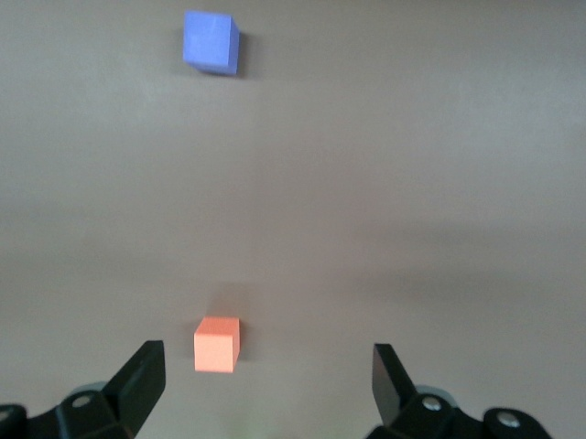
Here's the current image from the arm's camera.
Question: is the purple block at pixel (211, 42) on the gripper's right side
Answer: No.

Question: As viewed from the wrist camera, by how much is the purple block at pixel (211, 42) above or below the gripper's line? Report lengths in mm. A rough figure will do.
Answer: Up: 255 millimeters.

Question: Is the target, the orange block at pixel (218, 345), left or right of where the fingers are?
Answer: Left.

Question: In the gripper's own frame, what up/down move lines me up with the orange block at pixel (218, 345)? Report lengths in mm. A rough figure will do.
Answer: Down: 180 millimeters.

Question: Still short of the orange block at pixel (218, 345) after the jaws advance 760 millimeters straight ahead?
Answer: No.

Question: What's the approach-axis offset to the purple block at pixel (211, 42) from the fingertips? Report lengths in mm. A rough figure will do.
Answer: Approximately 322 millimeters.

